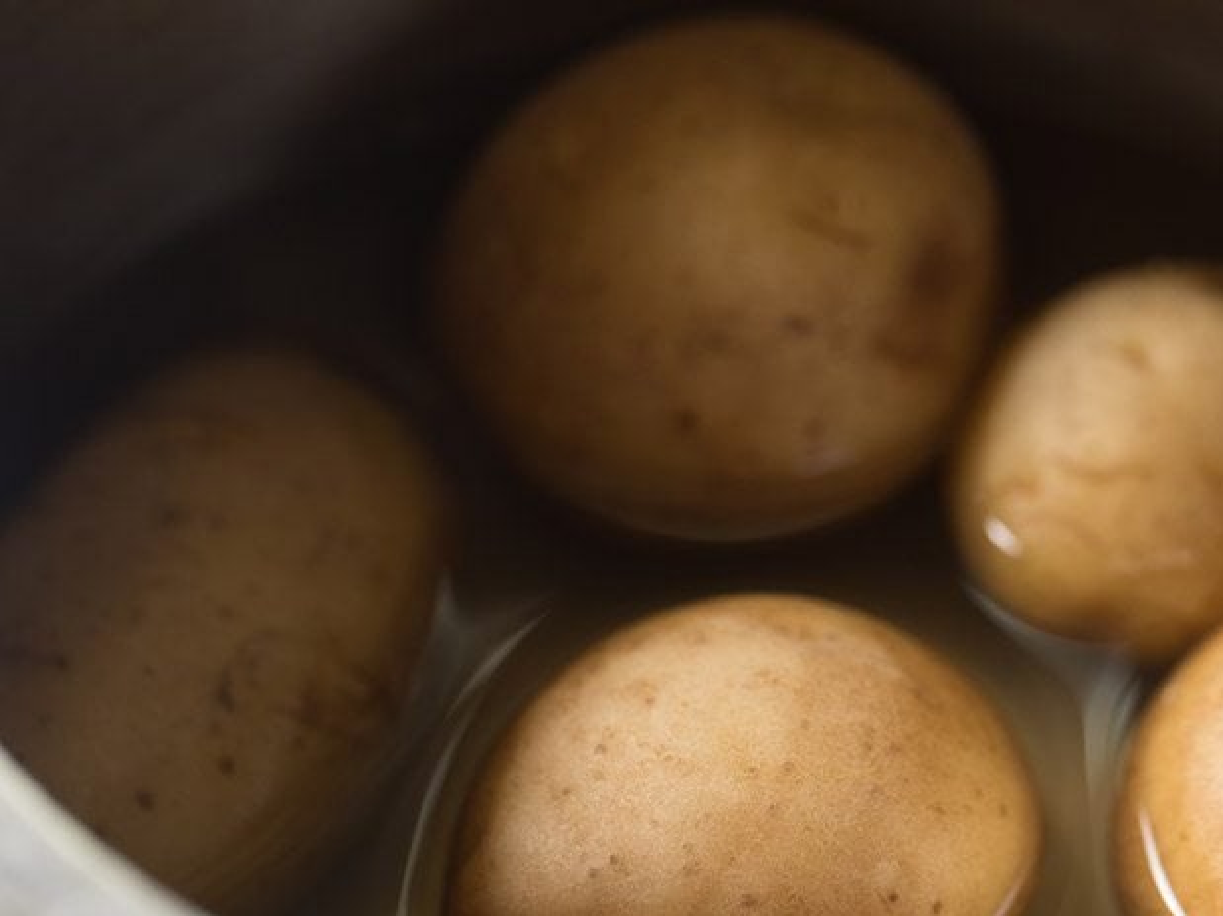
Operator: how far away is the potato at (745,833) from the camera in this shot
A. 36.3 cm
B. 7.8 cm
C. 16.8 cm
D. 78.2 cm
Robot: A.
